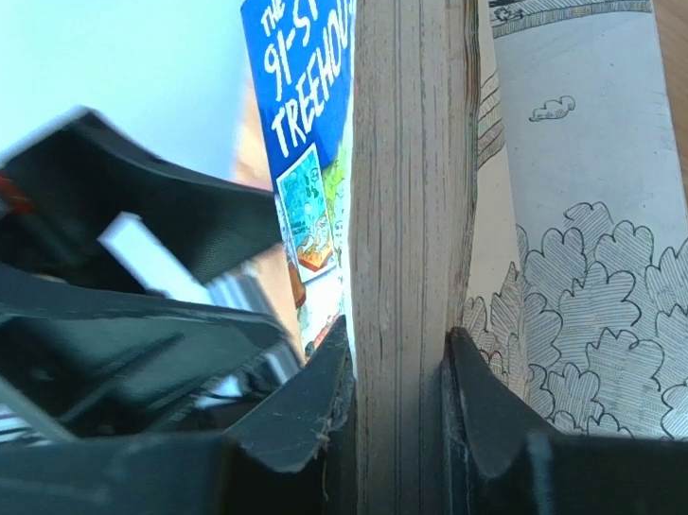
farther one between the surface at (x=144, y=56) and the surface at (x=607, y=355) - the surface at (x=144, y=56)
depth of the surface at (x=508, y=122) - 11.1 inches
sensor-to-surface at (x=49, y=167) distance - 11.0 inches
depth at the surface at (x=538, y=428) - 3.2 inches
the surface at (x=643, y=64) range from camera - 8.6 inches
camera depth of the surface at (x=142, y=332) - 8.1 inches
